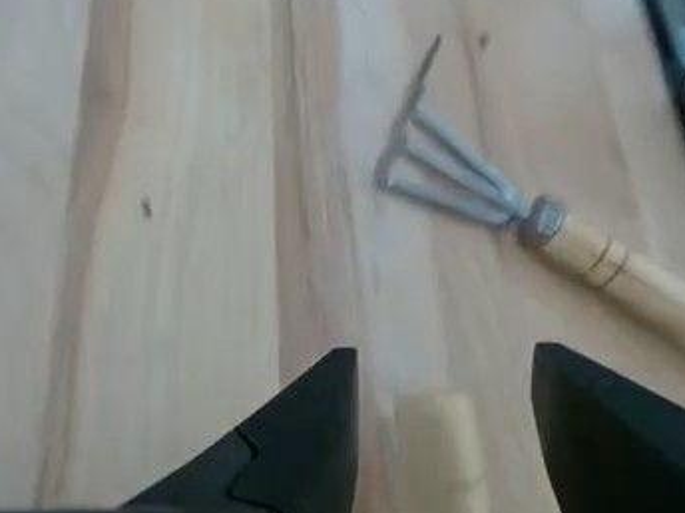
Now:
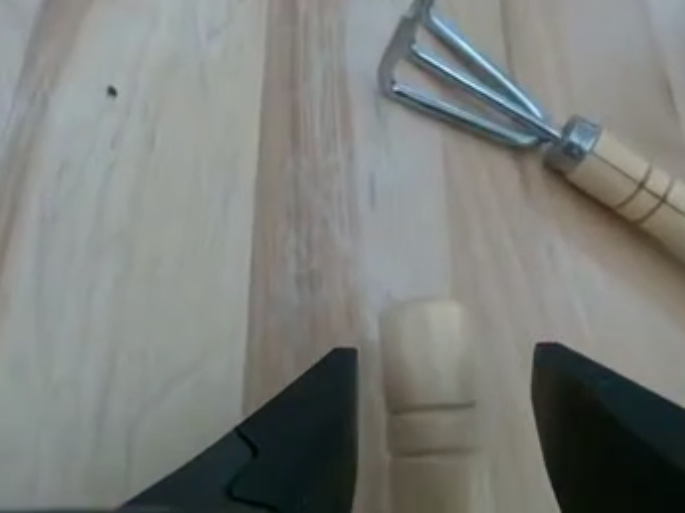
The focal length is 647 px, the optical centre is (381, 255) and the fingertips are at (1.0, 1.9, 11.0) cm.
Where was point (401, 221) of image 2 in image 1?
[401, 304]
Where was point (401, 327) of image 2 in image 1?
[417, 412]
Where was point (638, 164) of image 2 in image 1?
[598, 240]
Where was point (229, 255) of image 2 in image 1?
[261, 351]
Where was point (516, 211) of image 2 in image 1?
[496, 284]
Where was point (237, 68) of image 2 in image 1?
[252, 172]
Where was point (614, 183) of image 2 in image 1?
[578, 256]
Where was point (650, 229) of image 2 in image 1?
[610, 292]
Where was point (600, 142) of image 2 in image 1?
[565, 223]
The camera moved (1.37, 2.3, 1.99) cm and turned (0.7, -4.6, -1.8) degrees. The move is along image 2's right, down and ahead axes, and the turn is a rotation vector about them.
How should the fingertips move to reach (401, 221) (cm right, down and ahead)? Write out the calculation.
In image 1: (401, 304)
Lens distortion: small
Corrected for the turn = (401, 304) rotated by (-0.7, 4.6, 1.8) degrees = (452, 314)
Parallax in y = 314 - 221 = 93 px
Pixels from centre = 314 - 255 = 59 px
Depth = (focal length · move down - pixels from centre · move ahead) / parallax = (647 · 2.3 - 59 · 1.99) / 93 = (1488.1 - 117.41) / 93 = 1370.69 / 93 = 14.7 cm
Right of the camera = (x - centre x) · depth / focal length = (401 - 381) · 14.7 / 647 = 0.5 cm
Down from the camera = (y - centre y) · depth / focal length = (221 - 255) · 14.7 / 647 = -0.8 cm
Offset = (right, down, depth) - fingertips = (0.5, -0.8, 14.7) - (1.0, 1.9, 11.0) = (-0.5, -2.7, 3.7) cm
Would the fingertips close on that exact spot? no
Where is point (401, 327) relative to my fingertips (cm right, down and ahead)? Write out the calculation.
In image 1: (417, 412)
Lens distortion: small
Corrected for the turn = (417, 412) rotated by (-0.7, 4.6, 1.8) degrees = (464, 423)
Parallax in y = 423 - 327 = 96 px
Pixels from centre = 423 - 255 = 168 px
Depth = (focal length · move down - pixels from centre · move ahead) / parallax = (647 · 2.3 - 168 · 1.99) / 96 = (1488.1 - 334.32) / 96 = 1153.78 / 96 = 12.0 cm
Right of the camera = (x - centre x) · depth / focal length = (401 - 381) · 12.0 / 647 = 0.4 cm
Down from the camera = (y - centre y) · depth / focal length = (327 - 255) · 12.0 / 647 = 1.3 cm
Offset = (right, down, depth) - fingertips = (0.4, 1.3, 12.0) - (1.0, 1.9, 11.0) = (-0.6, -0.6, 1.0) cm
Would the fingertips close on that exact spot? maybe
